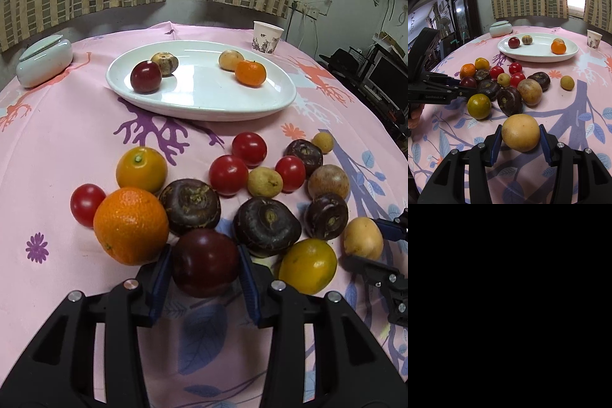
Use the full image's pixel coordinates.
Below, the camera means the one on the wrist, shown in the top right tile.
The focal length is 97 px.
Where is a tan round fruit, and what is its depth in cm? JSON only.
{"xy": [520, 132], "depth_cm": 9.3}
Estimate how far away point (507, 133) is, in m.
0.097
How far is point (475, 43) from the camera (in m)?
0.421
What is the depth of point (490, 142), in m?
0.080
